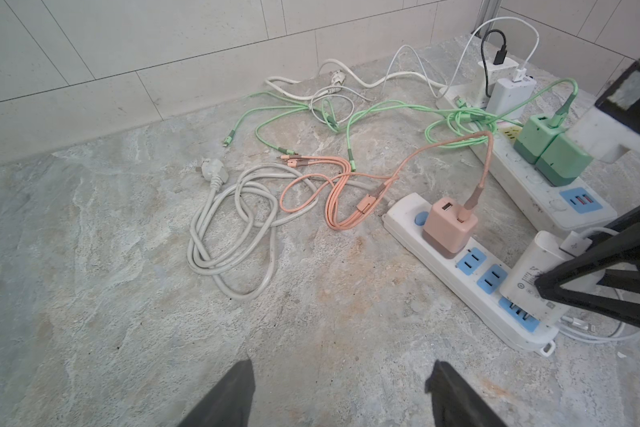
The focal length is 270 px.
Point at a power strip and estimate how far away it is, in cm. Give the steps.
Pixel: (475, 272)
Endpoints: (457, 295), (494, 255)
Size in pixels = √((494 - 457)² + (295 - 255)²) = 54 px
Real size ≈ 5.5 cm
Depth = focal length × real size / size in pixels = 270 × 5.5 / 54 = 27.5 cm
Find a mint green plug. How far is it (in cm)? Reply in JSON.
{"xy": [564, 160], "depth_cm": 32.0}
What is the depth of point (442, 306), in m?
0.277
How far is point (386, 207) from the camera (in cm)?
35.4
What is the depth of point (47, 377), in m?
0.246
